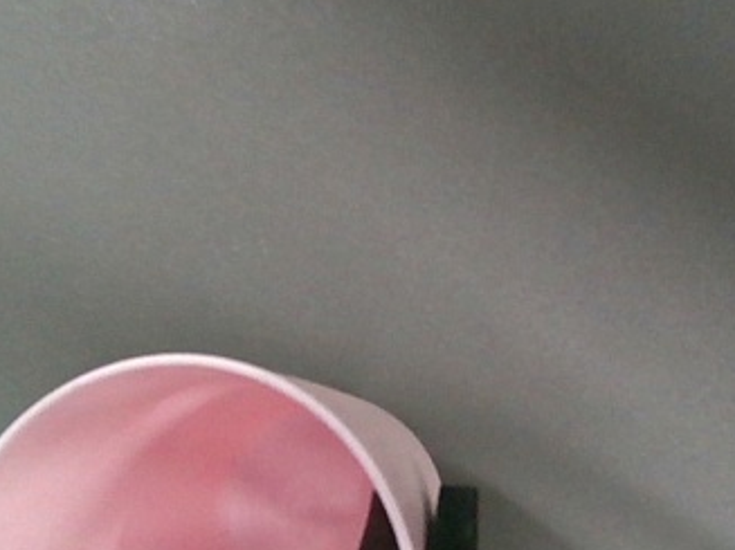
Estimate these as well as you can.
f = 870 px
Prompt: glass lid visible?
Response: no

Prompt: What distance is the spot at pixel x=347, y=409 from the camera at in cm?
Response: 16.4 centimetres

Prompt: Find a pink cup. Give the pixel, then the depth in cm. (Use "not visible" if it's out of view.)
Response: x=144, y=519, 17.9 centimetres

